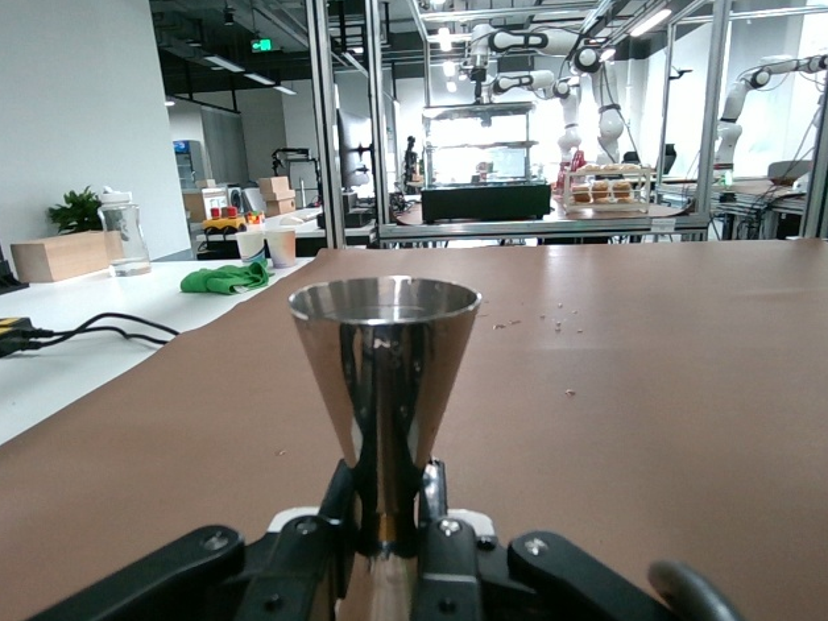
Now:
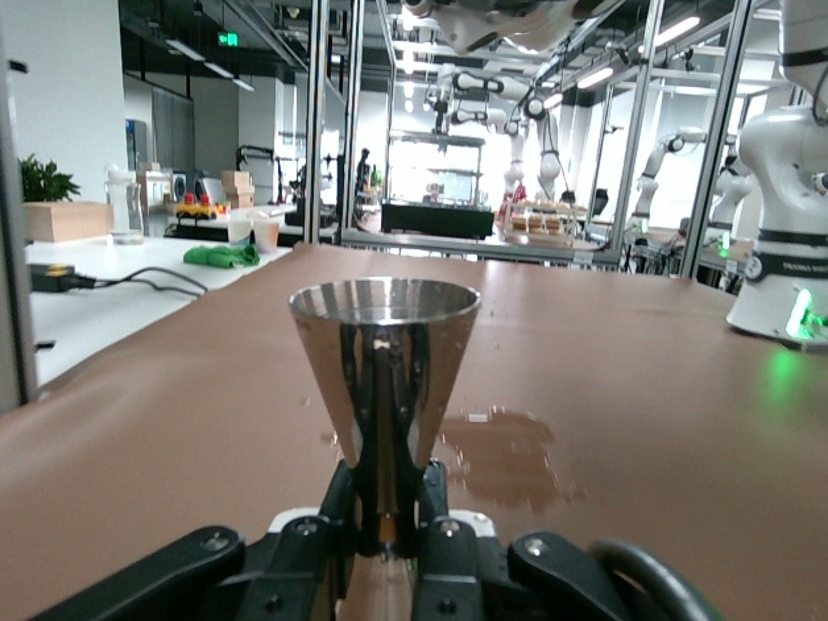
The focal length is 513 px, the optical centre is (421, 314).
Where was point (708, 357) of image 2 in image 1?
out of view
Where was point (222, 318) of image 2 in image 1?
[174, 379]
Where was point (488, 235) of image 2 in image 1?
[546, 212]
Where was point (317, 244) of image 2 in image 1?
[343, 248]
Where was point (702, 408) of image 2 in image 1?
out of view
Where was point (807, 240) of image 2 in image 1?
out of view
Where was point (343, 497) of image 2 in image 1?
on the gripper
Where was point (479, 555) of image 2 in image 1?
on the gripper
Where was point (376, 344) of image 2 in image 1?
moved
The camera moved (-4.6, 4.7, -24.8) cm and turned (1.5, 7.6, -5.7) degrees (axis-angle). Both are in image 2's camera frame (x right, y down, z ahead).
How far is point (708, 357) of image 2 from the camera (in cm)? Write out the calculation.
Same point in image 1: out of view, so can't triangulate
Estimated depth ≈ 75.8 cm
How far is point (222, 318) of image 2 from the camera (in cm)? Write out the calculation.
Same point in image 1: (174, 379)
Lens distortion: small
With the camera's turn undone = (174, 379) rotated by (-1.5, -7.6, 5.7) degrees = (76, 368)
Parallax in x = 76 - 222 = -146 px
Pixels from centre = 76 - 421 = -345 px
Depth = (focal length × move right - pixels from centre × move ahead) / parallax = (513 × (-4.6) - (-345) × (-24.8)) / (-146) = (-2359.8 - 8556) / (-146) = -10915.8 / (-146) = 74.8 cm
